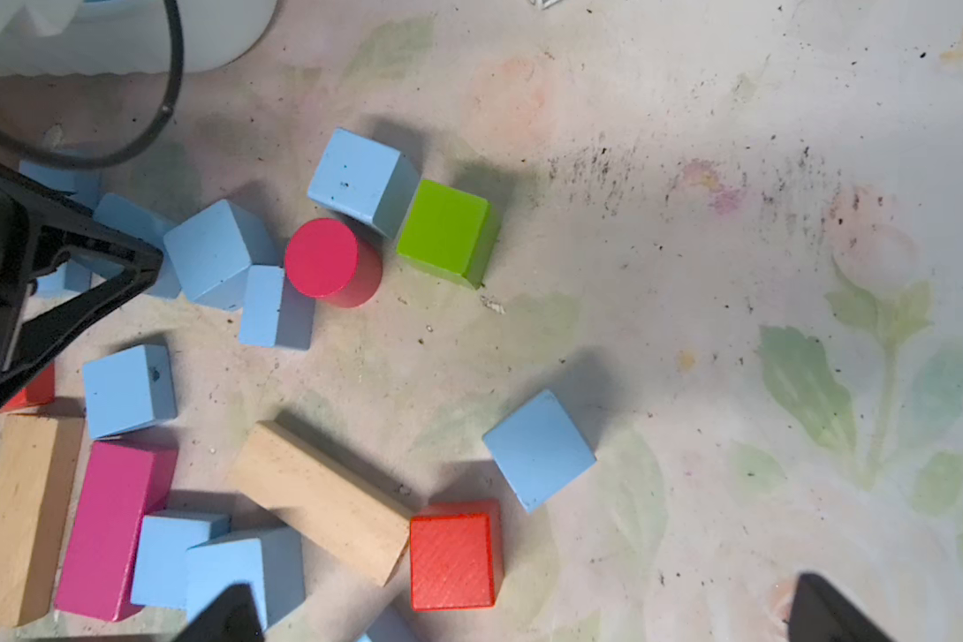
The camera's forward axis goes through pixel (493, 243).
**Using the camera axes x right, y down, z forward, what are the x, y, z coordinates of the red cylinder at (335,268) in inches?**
(-2.7, 0.1, 9.2)

